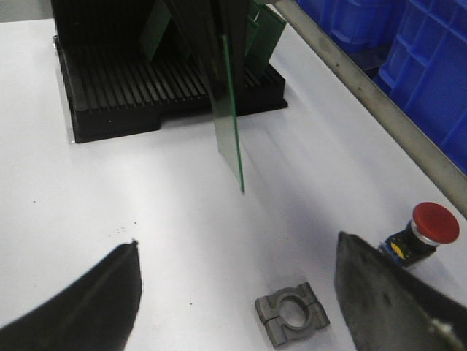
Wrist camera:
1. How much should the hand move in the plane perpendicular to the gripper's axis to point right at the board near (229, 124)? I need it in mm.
5 mm left, 25 mm up.
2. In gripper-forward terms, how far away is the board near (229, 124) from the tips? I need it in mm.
About 87 mm.
